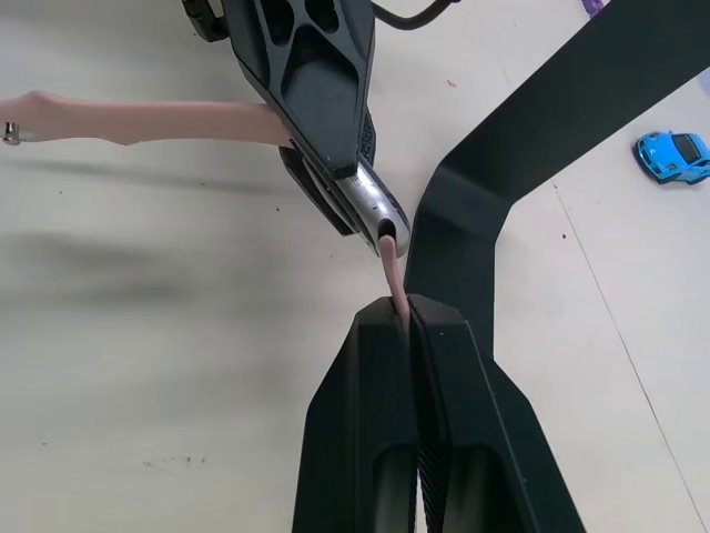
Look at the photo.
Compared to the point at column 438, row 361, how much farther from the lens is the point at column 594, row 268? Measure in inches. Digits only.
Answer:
9.4
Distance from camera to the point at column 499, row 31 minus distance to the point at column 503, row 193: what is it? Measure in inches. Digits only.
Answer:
4.2
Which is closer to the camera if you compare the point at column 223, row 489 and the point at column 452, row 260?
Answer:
point at column 223, row 489
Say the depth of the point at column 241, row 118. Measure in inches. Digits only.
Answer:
3.8
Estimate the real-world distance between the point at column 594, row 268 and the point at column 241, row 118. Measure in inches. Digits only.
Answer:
11.4
